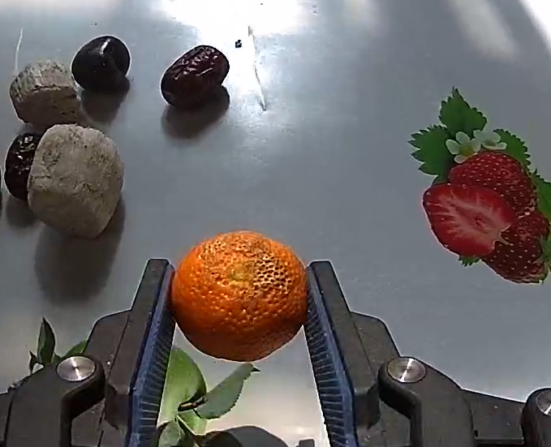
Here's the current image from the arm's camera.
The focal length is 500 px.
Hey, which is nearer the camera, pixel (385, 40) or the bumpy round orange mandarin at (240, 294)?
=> The bumpy round orange mandarin at (240, 294).
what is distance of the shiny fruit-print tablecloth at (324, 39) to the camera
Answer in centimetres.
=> Around 23.3 centimetres.
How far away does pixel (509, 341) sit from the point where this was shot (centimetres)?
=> Around 16.2 centimetres.
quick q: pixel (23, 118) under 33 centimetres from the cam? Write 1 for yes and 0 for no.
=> 1
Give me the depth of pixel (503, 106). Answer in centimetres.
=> Around 21.6 centimetres.
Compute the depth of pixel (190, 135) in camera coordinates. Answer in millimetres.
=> Around 200 millimetres.
